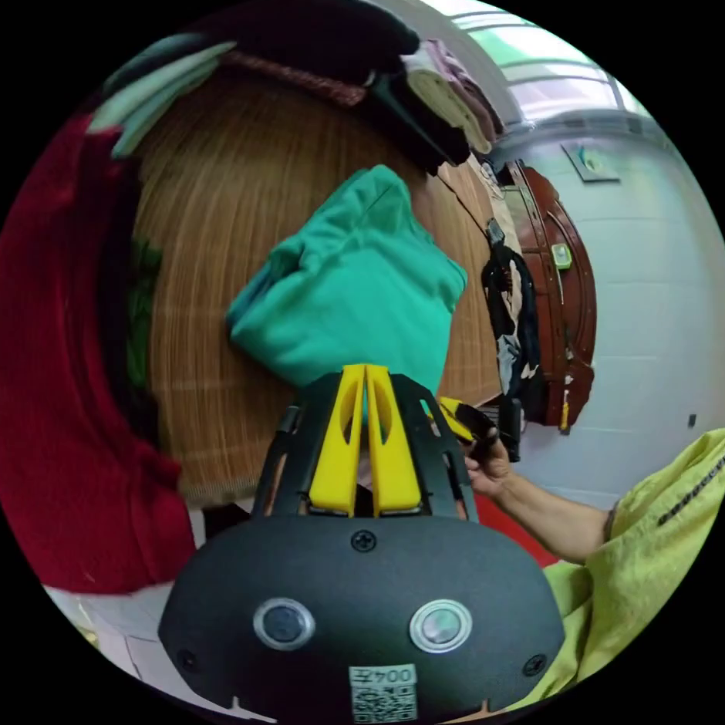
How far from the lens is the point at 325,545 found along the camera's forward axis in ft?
0.141

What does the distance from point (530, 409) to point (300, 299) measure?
7.157ft

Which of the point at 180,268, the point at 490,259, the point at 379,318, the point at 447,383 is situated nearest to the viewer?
the point at 180,268

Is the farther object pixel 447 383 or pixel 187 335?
pixel 447 383

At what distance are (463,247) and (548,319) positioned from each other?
1.550m

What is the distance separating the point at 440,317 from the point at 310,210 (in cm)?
32.8

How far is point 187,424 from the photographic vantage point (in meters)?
0.201

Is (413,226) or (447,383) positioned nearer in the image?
(413,226)

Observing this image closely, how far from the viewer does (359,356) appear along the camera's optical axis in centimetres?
29.9

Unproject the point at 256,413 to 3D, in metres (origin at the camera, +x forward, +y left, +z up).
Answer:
(0.262, 0.140, -0.066)

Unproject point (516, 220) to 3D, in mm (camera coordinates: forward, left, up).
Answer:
(1679, -1618, 1523)

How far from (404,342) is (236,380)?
0.855ft

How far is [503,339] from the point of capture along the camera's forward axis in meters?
1.063

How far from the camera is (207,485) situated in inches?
8.10

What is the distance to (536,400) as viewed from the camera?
1.602m

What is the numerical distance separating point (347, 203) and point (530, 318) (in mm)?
1448

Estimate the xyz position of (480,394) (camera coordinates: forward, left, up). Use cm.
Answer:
(82.9, -49.8, -13.0)

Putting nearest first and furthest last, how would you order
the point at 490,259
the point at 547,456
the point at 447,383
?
the point at 447,383 → the point at 490,259 → the point at 547,456

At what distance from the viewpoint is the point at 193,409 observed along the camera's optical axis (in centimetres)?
20.8

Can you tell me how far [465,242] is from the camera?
80.6 centimetres

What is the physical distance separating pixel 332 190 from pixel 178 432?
0.475 meters

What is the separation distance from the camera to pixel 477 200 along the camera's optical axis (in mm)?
1090

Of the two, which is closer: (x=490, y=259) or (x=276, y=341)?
(x=276, y=341)
